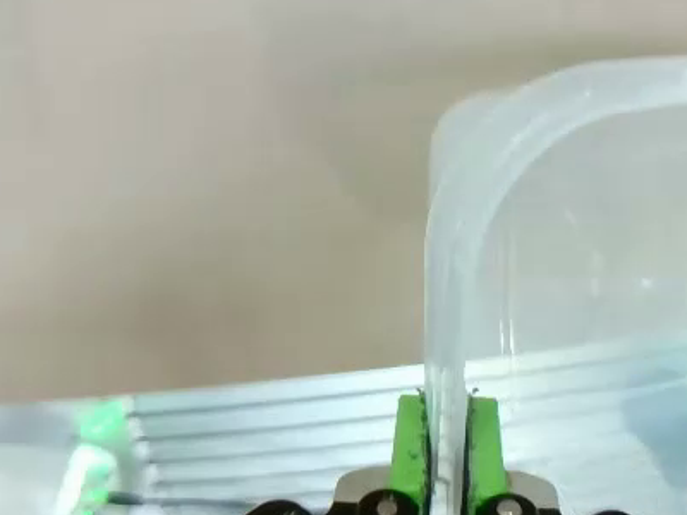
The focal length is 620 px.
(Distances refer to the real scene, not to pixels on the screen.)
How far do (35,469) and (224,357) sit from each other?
269 mm

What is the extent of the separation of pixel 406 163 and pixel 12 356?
0.936ft

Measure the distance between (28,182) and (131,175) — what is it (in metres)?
0.067

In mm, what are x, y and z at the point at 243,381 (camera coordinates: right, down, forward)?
(-65, 78, 387)

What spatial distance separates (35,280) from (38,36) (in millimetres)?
147

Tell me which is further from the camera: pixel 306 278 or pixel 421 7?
pixel 306 278

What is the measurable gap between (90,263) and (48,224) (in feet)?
0.114

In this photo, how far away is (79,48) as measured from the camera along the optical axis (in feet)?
1.001

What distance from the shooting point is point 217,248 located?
0.352 m

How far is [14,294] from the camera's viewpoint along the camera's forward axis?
36.0cm

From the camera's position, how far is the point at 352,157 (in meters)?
0.334

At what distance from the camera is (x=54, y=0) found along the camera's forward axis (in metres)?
0.294

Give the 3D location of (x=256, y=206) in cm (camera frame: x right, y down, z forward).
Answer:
(-4.8, -2.8, 34.3)

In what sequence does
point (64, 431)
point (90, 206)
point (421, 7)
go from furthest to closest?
point (64, 431), point (90, 206), point (421, 7)

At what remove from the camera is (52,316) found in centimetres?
36.6

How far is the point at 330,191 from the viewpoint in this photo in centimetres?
34.1

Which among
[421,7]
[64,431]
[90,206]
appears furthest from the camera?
[64,431]

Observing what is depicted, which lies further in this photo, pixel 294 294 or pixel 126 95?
pixel 294 294

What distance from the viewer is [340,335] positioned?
0.376 metres

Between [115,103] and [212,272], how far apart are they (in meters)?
0.111

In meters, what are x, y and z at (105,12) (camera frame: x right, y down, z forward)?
(-0.128, -0.130, 0.299)

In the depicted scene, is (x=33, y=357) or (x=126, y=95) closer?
(x=126, y=95)

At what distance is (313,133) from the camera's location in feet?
1.076
